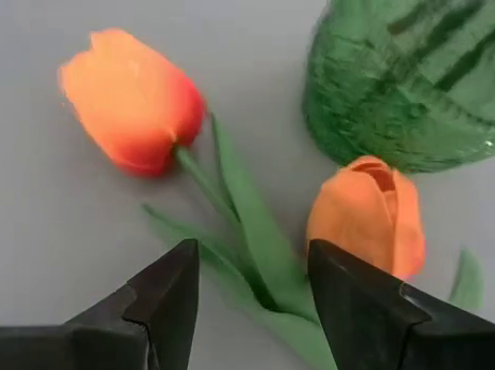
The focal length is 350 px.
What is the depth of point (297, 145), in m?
0.144
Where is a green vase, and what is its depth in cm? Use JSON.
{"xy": [435, 82], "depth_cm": 7.9}
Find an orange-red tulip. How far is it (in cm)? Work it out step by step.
Pixel: (134, 97)
Opposite edges: (78, 53), (178, 144)
Apparent size = √((178 − 78)² + (144 − 53)²) = 135 px
Real size ≈ 4.2 cm
Depth = focal length × real size ÷ apparent size = 350 × 4.2 ÷ 135 = 10.9 cm
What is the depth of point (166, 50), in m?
0.143
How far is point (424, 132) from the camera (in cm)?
8.9
